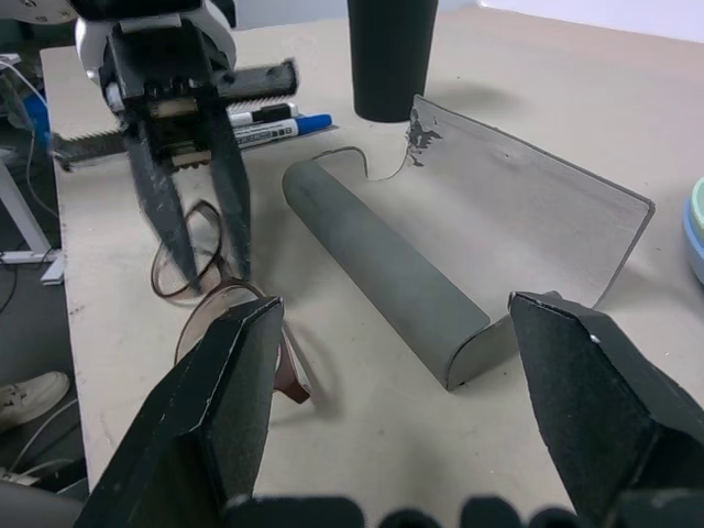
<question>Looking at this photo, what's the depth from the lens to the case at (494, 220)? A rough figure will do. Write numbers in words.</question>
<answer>two hundred thirty-three millimetres</answer>
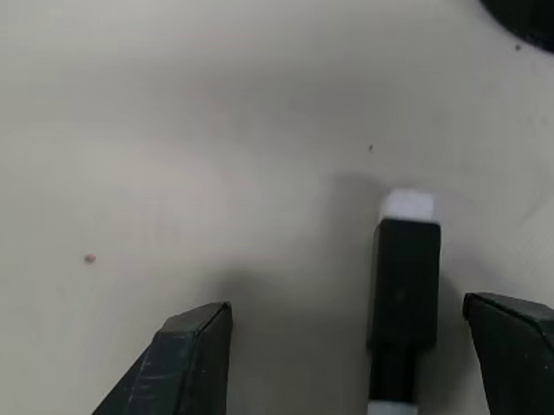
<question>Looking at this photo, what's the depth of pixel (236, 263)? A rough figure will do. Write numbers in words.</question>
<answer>one hundred fourteen millimetres</answer>
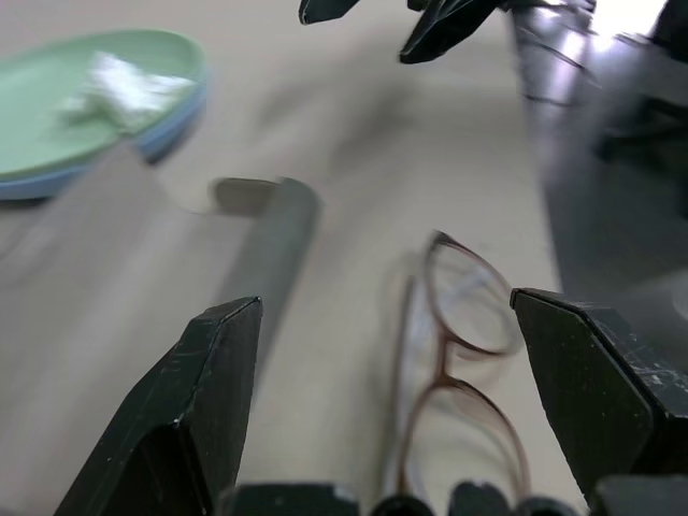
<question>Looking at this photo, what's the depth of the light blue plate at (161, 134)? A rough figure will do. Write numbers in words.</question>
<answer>two hundred fifty-eight millimetres</answer>
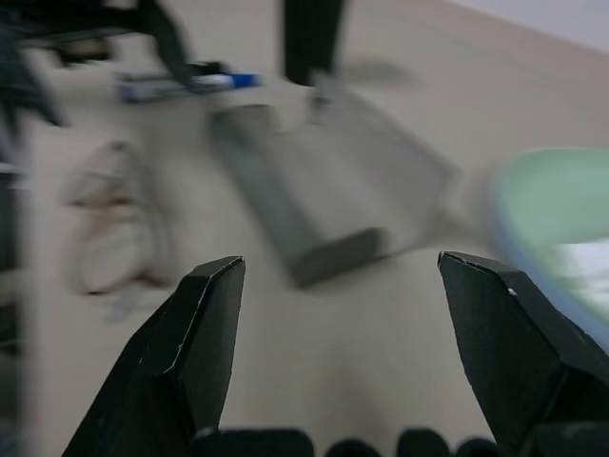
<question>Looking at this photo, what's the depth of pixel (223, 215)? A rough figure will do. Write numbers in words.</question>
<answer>two hundred twenty-seven millimetres</answer>
